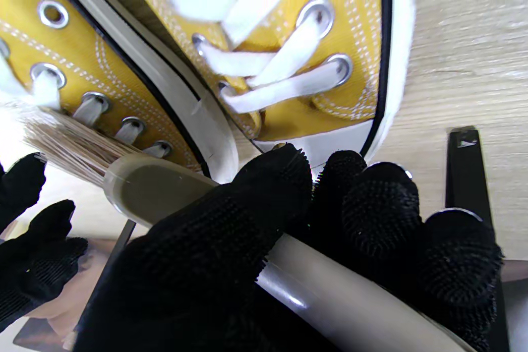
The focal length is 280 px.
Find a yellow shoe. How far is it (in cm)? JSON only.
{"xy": [67, 57], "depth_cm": 10.6}
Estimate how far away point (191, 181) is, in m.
0.110
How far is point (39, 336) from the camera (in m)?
0.475
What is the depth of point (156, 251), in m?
0.056
